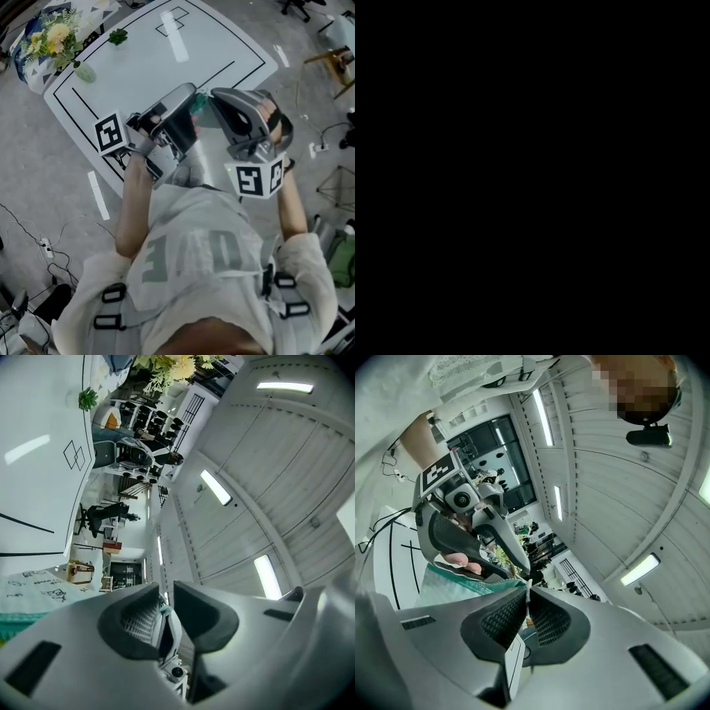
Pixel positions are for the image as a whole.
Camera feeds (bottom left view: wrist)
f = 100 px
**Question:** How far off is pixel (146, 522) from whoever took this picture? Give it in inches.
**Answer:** It's roughly 192.3 inches from the lens.

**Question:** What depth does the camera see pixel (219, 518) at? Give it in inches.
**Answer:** Somewhere near 87.2 inches.

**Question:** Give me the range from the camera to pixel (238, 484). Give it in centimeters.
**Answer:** About 165.5 centimeters.

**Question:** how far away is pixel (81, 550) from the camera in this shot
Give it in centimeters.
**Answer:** Around 175.9 centimeters.

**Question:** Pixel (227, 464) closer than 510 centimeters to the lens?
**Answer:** Yes.

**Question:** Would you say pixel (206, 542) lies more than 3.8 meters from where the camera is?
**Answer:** No.

